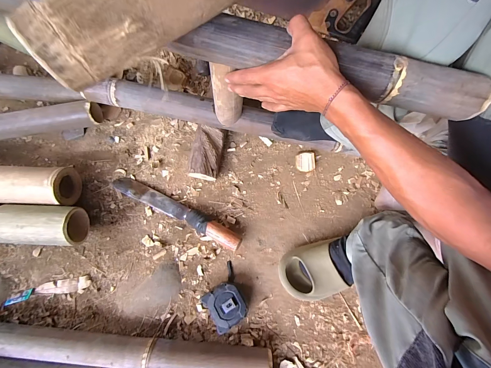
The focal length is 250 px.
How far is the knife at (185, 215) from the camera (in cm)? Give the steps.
Opposite edges: (115, 179), (239, 244)
True size across the view: about 32.4 cm
Size in pixels = sqrt((239 - 115)^2 + (244 - 179)^2) = 140 px
Depth = focal length * true size / size in pixels = 250 * 32.4 / 140 = 57.9 cm
